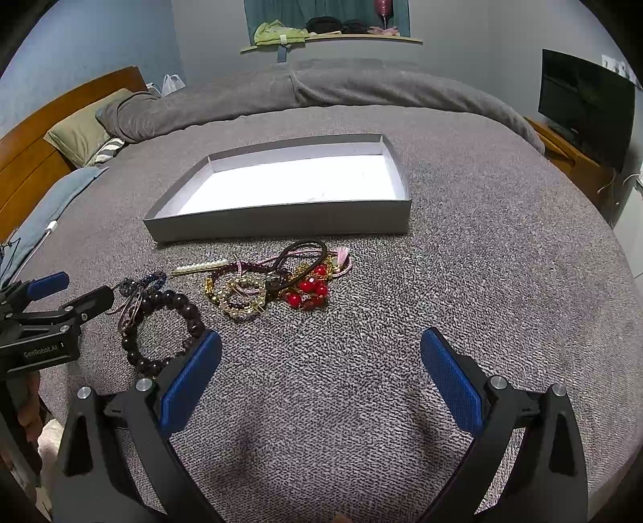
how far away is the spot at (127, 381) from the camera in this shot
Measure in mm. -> roughly 147 millimetres
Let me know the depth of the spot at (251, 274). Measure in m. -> roughly 0.208 metres
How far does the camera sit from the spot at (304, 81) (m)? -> roughly 0.626 metres
